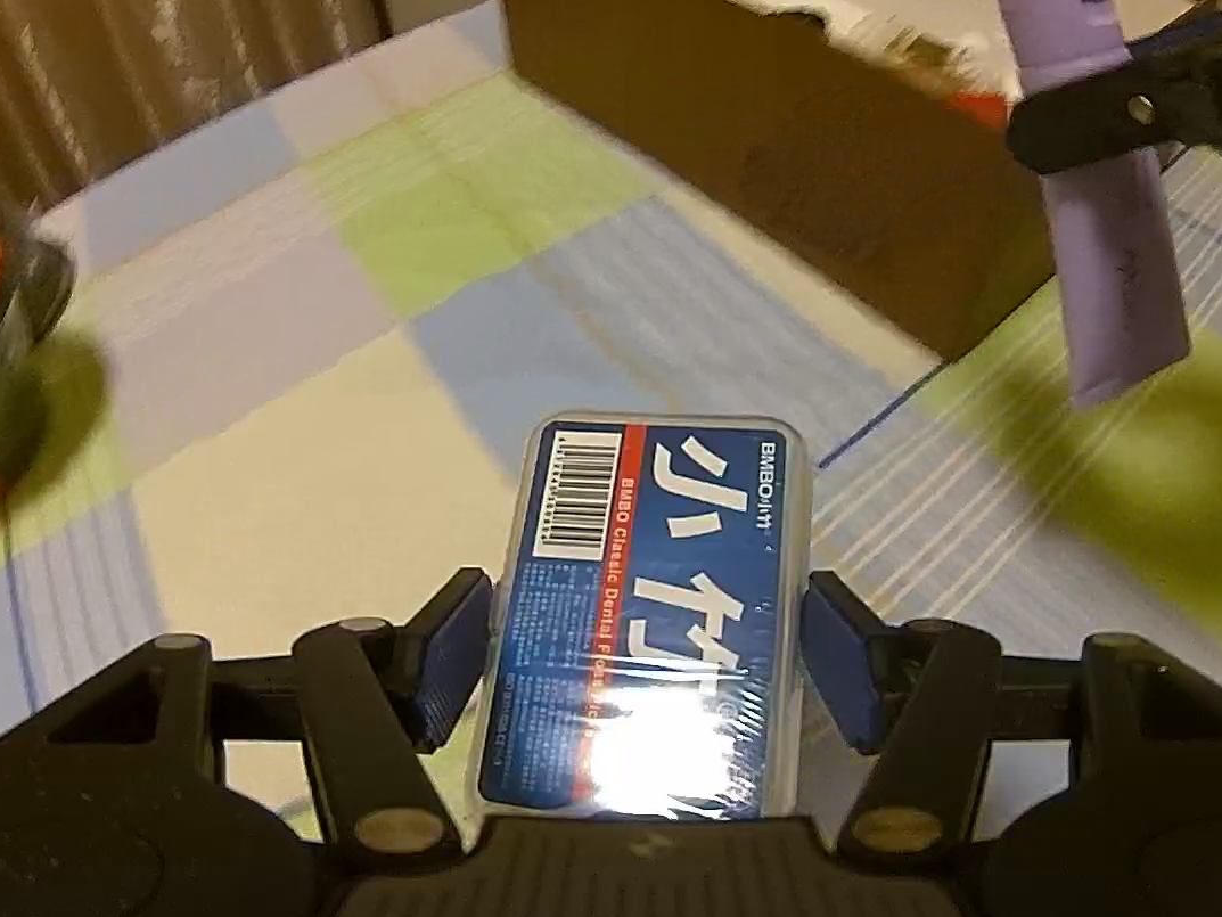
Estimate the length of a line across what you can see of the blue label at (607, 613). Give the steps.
Physical size: about 4.7 cm
Endpoints: (507, 602), (781, 634)
Size in pixels = sqrt((781 - 507)^2 + (634 - 602)^2) = 276 px
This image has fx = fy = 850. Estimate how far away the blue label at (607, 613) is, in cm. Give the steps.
Depth = focal length * physical size / size in pixels = 850 * 4.7 / 276 = 14.5 cm
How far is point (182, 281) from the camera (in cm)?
40.6
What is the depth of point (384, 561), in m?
0.293
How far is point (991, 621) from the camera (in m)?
0.262
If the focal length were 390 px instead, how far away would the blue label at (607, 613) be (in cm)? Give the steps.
Depth = focal length * physical size / size in pixels = 390 * 4.7 / 276 = 6.6 cm
